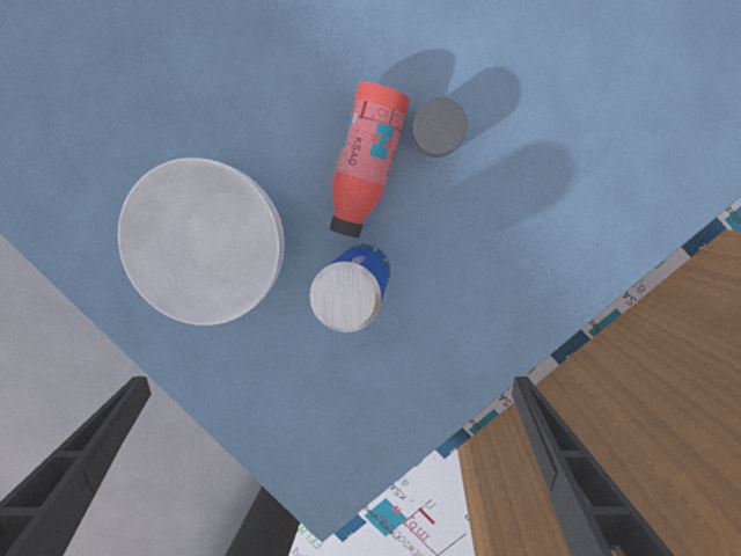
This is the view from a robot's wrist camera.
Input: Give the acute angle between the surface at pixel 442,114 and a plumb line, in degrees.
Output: 90
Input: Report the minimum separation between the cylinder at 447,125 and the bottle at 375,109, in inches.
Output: 0.4
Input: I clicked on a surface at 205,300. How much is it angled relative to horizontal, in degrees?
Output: 65
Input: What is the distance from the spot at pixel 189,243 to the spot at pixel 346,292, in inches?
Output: 8.9
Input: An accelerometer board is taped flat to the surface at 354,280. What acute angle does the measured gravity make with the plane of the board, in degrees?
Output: 90
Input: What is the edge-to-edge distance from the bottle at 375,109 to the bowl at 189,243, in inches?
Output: 1.7
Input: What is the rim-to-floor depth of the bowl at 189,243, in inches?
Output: 2.7
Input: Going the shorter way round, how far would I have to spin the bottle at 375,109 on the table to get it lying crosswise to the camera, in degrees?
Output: 73
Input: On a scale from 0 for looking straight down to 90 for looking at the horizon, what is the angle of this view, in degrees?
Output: 12
